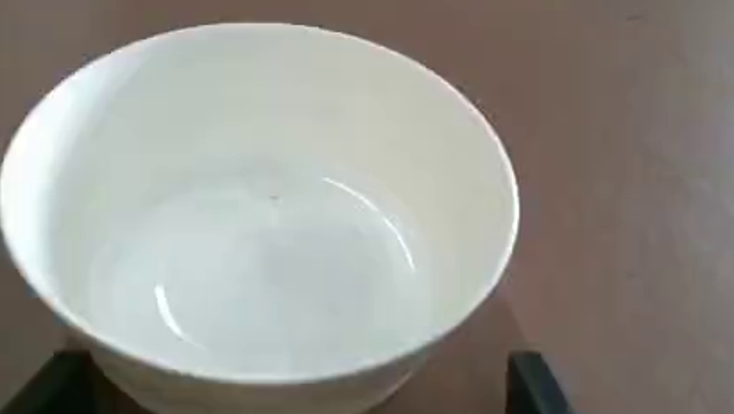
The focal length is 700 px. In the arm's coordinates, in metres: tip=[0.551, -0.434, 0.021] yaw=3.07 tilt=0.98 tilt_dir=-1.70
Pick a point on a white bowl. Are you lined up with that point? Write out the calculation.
White bowl: at (262, 210)
Where the gripper would land, going straight down: (303, 409)
Offset right in the image: about -0.016 m
Offset up in the image: about 0.059 m
Image right, in the arm's axes = (cos(yaw), sin(yaw)) = (cos(3.07), sin(3.07)) = (-0.997, 0.072)
Image up, in the arm's axes = (-sin(yaw), cos(yaw)) = (-0.072, -0.997)
Move = offset right * image right + offset up * image up = -0.016 * (-0.997, 0.072) + 0.059 * (-0.072, -0.997) = (0.012, -0.060) m
New position = tip + move = (0.551, -0.434) + (0.012, -0.060) = (0.563, -0.494) m
Distance to move = sqrt(0.012^2 + (-0.060)^2) = 0.061 m
Lined up (within 0.02 m)? 0.061 >= 0.02, so no
